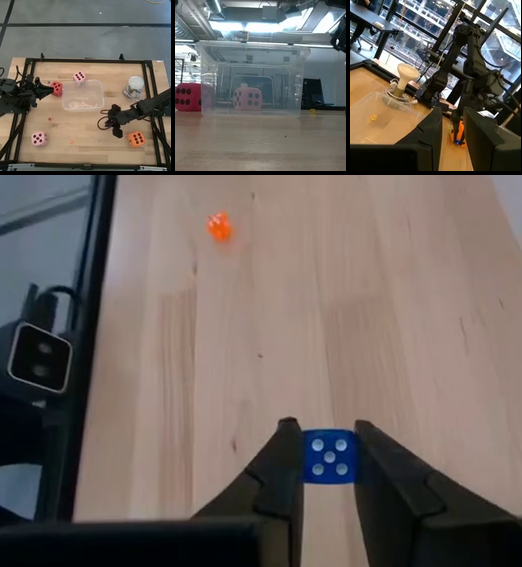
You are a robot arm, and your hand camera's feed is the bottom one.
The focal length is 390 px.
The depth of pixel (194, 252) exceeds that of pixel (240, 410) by 6.8 centimeters.
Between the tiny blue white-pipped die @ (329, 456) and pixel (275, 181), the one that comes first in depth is the tiny blue white-pipped die @ (329, 456).
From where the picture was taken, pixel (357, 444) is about 9.2 centimeters away.
